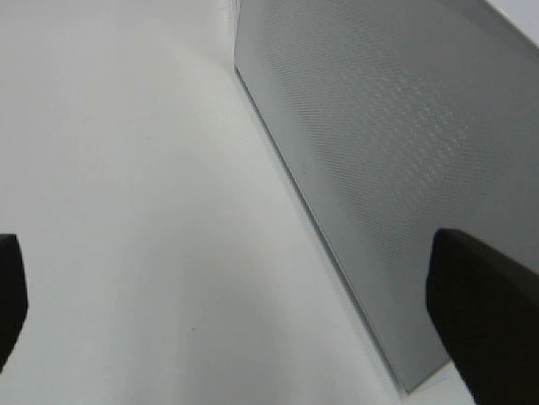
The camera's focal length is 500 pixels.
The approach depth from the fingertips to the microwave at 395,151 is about 17.3 centimetres.
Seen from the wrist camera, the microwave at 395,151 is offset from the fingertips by 10.0 centimetres to the right.
